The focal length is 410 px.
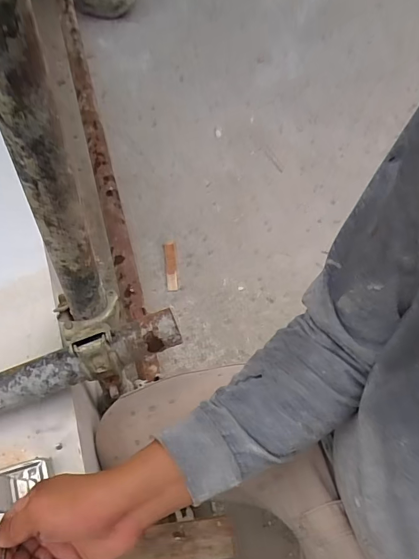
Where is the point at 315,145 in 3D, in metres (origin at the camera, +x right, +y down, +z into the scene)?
(0.282, -0.344, 1.239)

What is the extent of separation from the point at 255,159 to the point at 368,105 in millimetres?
428

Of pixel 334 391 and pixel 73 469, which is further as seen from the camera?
pixel 73 469

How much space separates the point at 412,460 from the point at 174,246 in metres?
0.77

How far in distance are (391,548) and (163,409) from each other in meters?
0.32

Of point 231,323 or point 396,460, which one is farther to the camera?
point 231,323

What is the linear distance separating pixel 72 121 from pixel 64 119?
20 millimetres

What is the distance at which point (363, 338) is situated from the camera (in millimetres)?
345

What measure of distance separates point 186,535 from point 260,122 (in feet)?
3.70

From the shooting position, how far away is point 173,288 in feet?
3.15

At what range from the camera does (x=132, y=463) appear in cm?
31.7

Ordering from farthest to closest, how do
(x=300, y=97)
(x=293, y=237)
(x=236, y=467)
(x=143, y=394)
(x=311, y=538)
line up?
(x=300, y=97), (x=293, y=237), (x=143, y=394), (x=311, y=538), (x=236, y=467)

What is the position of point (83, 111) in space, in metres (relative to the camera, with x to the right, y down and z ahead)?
(-0.317, -0.400, 1.105)

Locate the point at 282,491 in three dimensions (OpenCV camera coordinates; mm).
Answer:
(86, 252, 457)

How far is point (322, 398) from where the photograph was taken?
1.153ft

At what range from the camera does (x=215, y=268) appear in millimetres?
999

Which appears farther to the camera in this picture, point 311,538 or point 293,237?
point 293,237

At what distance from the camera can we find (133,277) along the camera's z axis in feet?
2.87

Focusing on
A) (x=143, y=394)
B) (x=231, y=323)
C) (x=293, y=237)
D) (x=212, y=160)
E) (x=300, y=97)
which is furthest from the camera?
(x=300, y=97)

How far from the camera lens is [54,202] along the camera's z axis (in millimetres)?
376

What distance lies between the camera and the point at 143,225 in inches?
40.73

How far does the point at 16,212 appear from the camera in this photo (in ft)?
1.92

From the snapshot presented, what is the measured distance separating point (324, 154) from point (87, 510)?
1122 mm
